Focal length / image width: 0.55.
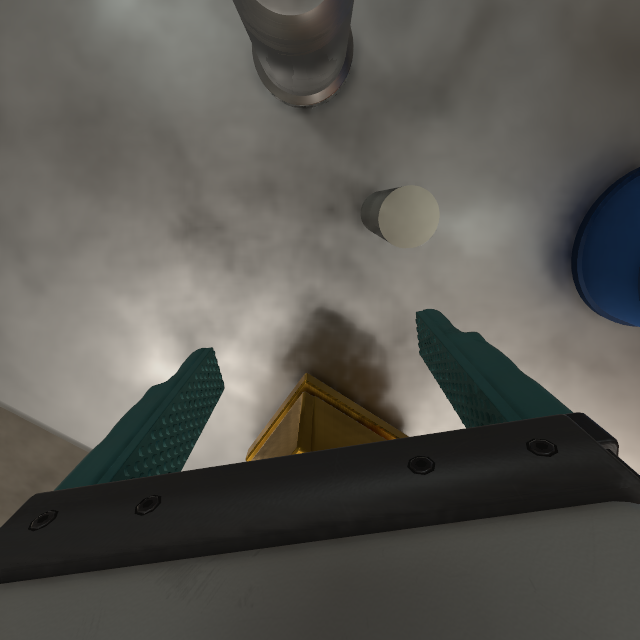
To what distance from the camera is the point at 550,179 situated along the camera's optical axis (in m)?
0.226

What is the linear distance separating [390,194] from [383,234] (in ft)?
0.054

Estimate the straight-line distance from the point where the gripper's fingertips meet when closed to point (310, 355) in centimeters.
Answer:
8.0

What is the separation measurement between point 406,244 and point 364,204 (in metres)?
0.070

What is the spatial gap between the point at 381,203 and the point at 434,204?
2.2 cm

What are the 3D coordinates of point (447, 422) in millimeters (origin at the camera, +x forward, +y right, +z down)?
(280, 97, 78)

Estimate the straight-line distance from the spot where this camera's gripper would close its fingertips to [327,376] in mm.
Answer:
88

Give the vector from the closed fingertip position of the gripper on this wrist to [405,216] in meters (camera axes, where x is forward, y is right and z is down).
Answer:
(-0.028, 0.038, -0.060)

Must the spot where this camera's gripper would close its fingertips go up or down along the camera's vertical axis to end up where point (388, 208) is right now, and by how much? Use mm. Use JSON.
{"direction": "up", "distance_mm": 63}

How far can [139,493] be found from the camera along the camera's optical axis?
71 millimetres

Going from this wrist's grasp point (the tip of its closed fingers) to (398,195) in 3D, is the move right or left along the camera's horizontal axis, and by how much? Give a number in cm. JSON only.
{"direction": "right", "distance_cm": 3.5}

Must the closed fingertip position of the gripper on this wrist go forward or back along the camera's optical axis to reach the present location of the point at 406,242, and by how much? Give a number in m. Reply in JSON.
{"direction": "back", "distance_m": 0.025}

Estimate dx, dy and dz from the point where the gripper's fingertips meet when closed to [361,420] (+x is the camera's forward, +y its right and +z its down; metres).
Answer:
(0.071, 0.030, 0.054)

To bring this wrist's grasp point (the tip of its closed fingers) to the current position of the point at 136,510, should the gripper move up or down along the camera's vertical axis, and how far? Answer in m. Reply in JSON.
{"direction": "down", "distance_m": 0.019}

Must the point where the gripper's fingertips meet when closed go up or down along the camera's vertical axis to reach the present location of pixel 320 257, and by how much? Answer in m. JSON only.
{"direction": "up", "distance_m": 0.057}

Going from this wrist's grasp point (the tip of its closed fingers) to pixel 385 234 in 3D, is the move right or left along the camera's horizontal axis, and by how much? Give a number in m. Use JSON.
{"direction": "right", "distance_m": 0.030}

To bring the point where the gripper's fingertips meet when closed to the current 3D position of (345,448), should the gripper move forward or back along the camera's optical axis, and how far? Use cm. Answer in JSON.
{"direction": "back", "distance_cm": 11.2}

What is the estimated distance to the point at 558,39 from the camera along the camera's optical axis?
0.670ft

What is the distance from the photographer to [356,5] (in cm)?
20.0

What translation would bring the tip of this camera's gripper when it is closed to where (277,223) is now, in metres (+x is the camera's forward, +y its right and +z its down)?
(0.051, -0.026, -0.078)
